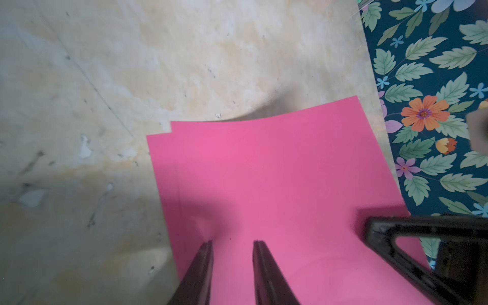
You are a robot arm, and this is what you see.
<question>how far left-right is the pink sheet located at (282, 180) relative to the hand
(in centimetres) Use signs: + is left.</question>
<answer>-3.5</answer>
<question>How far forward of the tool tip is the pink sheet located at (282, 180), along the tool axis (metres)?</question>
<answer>0.043</answer>
